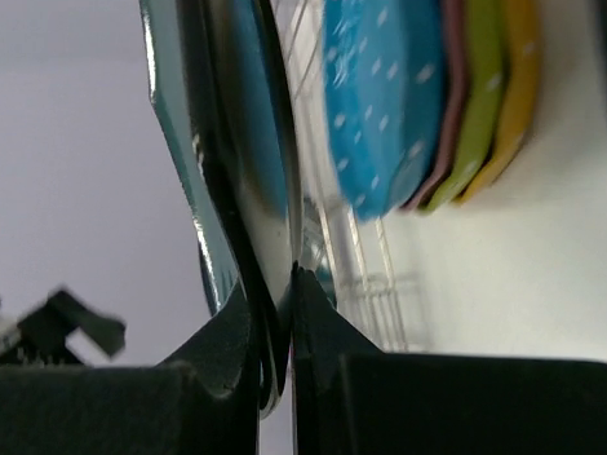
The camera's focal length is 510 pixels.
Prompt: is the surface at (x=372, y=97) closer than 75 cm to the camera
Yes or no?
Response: Yes

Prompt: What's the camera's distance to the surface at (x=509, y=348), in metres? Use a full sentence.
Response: The surface at (x=509, y=348) is at a depth of 0.347 m.

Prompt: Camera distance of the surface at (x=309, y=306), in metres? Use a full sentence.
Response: From the viewpoint of this photo, the surface at (x=309, y=306) is 0.110 m away.

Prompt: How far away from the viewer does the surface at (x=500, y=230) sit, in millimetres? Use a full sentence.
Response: The camera sees the surface at (x=500, y=230) at a depth of 334 mm.

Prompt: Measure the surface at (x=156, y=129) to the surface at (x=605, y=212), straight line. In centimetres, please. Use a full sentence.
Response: The surface at (x=156, y=129) and the surface at (x=605, y=212) sit about 77.6 cm from each other.

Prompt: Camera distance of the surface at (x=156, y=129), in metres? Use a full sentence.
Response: The camera is separated from the surface at (x=156, y=129) by 0.887 m.

